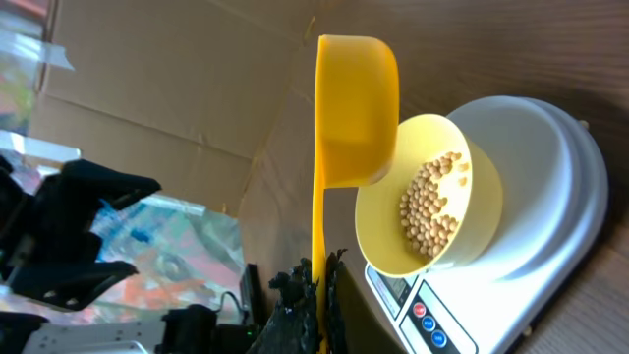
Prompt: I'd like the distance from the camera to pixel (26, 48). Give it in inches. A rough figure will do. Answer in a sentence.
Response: The z-distance from the camera to pixel (26, 48) is 30 inches.

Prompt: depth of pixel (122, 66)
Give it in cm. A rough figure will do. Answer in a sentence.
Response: In camera coordinates, pixel (122, 66) has a depth of 83 centimetres.

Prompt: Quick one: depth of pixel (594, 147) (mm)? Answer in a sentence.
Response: In camera coordinates, pixel (594, 147) has a depth of 189 millimetres.

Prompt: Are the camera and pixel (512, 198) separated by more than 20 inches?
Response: No.

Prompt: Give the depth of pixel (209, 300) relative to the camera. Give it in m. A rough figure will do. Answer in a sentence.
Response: The estimated depth of pixel (209, 300) from the camera is 1.19 metres.

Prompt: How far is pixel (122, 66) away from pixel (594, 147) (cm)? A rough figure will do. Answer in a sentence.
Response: The estimated distance from pixel (594, 147) to pixel (122, 66) is 96 centimetres.

